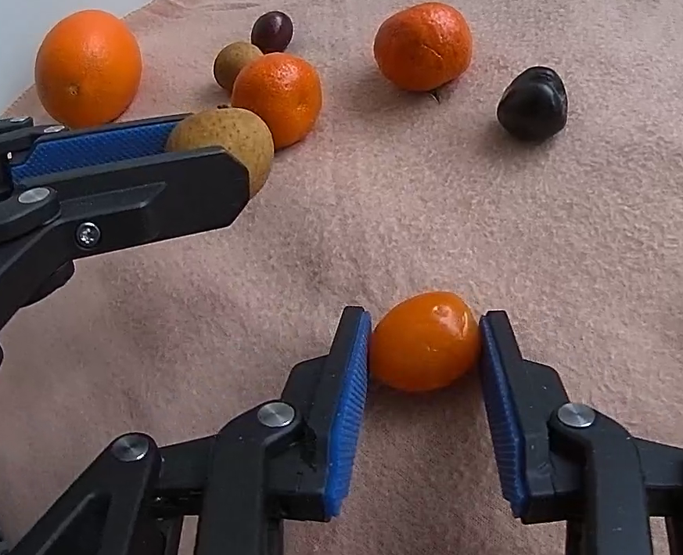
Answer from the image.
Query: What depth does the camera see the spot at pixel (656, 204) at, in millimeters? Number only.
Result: 131
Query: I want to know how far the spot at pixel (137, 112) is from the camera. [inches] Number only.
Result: 9.1
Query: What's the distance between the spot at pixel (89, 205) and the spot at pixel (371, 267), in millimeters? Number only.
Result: 85
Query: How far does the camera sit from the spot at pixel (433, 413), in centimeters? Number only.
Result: 12.0
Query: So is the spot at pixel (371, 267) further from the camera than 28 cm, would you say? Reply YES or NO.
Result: NO.
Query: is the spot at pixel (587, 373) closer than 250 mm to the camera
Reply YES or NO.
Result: YES.
